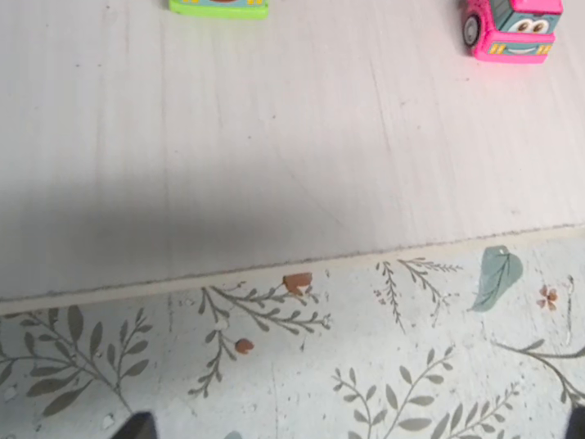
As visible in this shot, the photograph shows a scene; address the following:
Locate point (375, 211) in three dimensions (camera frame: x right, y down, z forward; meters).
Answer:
(0.026, -0.003, 0.168)

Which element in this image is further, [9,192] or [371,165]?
[371,165]

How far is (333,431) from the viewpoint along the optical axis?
0.705 ft

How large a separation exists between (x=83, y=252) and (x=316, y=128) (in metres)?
0.071

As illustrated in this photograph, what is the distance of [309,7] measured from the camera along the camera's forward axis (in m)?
0.181

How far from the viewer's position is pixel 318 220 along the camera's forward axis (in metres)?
0.164

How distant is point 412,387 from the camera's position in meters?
0.224

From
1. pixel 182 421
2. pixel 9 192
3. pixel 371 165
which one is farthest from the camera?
pixel 182 421

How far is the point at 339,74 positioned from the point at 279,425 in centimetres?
11.9

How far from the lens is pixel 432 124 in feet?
0.588

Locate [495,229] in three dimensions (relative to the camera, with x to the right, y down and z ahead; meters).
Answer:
(0.066, 0.003, 0.174)

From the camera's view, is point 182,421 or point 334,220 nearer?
point 334,220

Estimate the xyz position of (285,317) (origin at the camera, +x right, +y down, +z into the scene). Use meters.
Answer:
(-0.001, 0.033, 0.222)

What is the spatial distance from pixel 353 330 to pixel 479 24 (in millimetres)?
119

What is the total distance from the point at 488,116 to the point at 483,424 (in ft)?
0.381

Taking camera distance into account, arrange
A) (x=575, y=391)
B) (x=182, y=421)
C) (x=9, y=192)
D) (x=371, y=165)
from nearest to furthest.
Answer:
(x=9, y=192) < (x=371, y=165) < (x=182, y=421) < (x=575, y=391)

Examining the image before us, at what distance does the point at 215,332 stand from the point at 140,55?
99 mm

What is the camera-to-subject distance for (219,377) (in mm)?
212

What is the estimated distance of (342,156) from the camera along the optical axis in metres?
0.170

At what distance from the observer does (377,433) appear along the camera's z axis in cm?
21.7

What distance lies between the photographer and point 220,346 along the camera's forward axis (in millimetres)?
215

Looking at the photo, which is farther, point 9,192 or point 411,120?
point 411,120

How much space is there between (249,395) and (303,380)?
2.0cm
